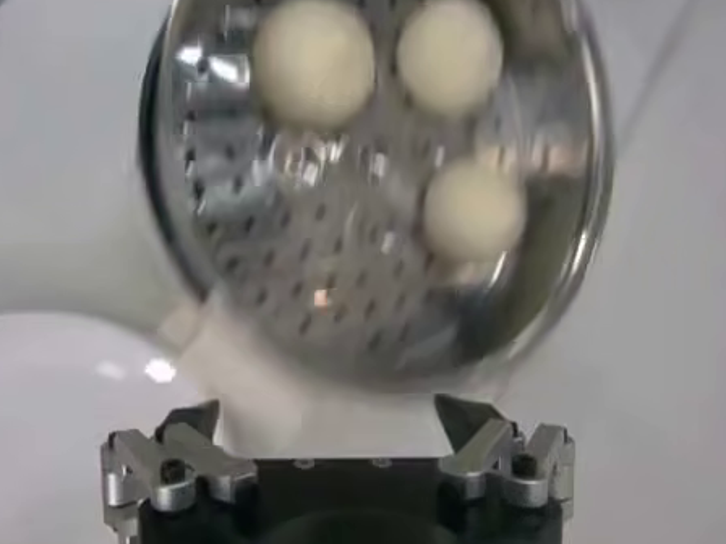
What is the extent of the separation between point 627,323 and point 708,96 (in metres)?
0.296

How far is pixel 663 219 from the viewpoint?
23.85 inches

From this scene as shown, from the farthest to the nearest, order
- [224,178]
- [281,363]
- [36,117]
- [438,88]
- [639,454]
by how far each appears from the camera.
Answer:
[639,454] > [36,117] > [438,88] > [224,178] > [281,363]

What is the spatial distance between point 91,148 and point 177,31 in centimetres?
17.2

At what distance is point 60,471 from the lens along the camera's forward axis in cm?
39.6

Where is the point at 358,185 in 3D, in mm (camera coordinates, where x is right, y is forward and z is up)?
(-4, 362, 58)

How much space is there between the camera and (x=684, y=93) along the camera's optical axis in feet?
2.241

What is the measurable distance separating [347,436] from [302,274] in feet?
0.777

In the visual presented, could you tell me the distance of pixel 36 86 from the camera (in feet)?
1.290

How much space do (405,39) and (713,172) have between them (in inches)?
16.21

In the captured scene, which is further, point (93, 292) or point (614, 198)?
point (614, 198)

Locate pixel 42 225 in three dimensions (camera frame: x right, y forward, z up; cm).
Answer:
(-25.1, 39.4, 3.6)

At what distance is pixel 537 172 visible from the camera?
0.414 metres

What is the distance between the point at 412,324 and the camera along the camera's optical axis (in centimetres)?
38.6

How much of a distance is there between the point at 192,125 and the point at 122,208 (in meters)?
0.154

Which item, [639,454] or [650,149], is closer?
[639,454]

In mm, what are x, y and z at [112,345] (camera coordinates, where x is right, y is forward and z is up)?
(-197, 400, -58)

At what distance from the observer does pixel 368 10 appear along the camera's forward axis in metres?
0.365

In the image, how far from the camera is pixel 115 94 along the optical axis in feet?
1.380

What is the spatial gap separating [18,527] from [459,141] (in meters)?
0.447

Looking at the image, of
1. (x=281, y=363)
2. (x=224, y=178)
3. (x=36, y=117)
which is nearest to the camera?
(x=281, y=363)

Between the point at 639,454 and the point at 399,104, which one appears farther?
the point at 639,454

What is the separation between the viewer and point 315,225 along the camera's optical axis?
0.349m
